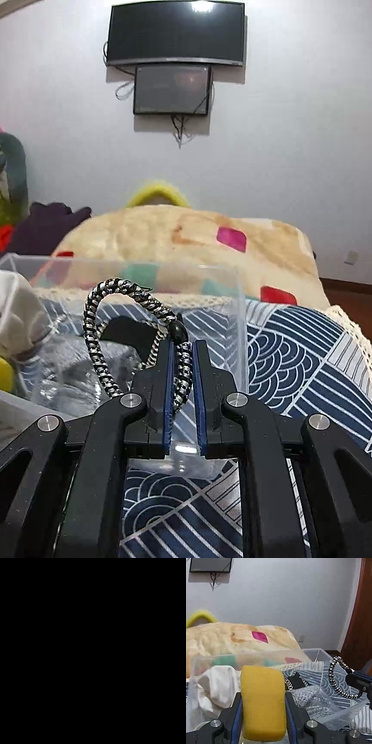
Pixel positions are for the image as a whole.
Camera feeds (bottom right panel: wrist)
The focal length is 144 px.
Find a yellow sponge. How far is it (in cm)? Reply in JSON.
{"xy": [262, 703], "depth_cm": 10.4}
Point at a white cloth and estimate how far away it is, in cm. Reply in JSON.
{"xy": [218, 689], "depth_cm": 15.9}
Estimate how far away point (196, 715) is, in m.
0.151
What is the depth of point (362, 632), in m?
1.784
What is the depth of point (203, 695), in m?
0.190
